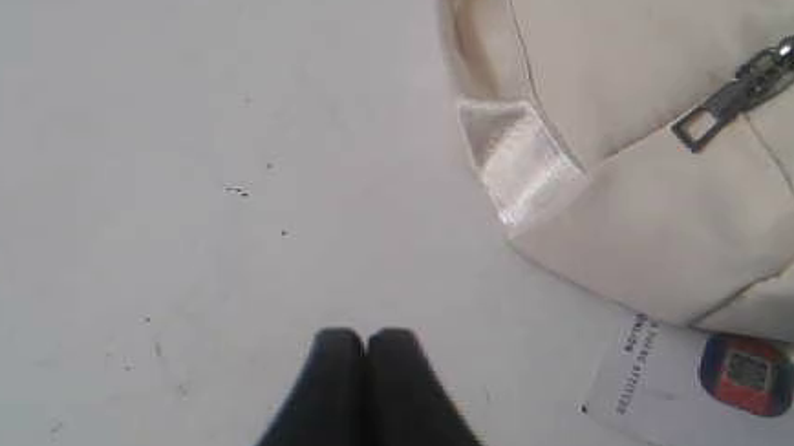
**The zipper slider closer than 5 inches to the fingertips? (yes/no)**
no

